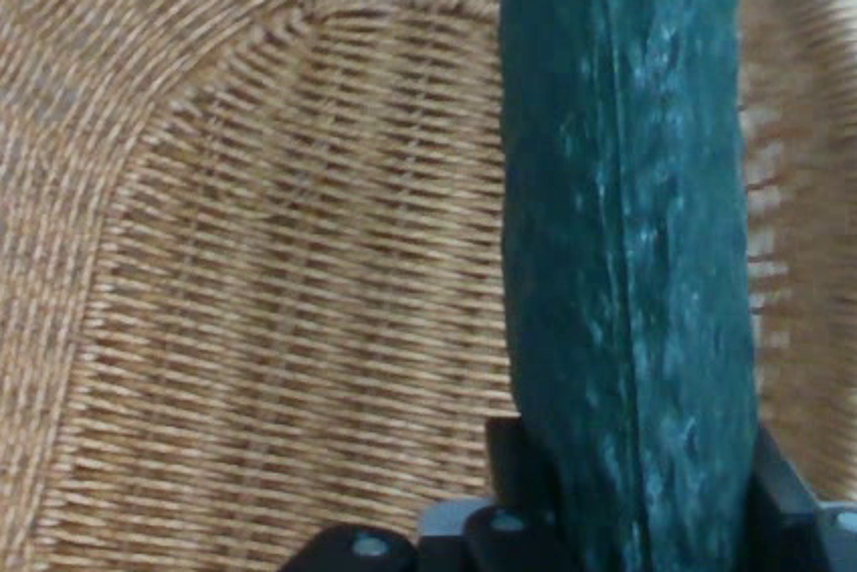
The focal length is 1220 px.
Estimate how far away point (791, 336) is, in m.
0.31
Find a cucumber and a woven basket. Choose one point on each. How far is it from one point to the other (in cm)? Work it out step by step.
Cucumber: at (629, 322), depth ~ 14.8 cm
Woven basket: at (152, 318), depth ~ 36.3 cm
Gap in the image plane ~ 10.6 cm
Depth gap = 36.3 - 14.8 = 21.5 cm
Distance = sqrt(gap in the image plane**2 + depth gap**2) = sqrt(10.6**2 + 21.5**2) = 24.0 cm
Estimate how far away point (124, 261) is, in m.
0.36
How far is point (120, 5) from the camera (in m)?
0.36
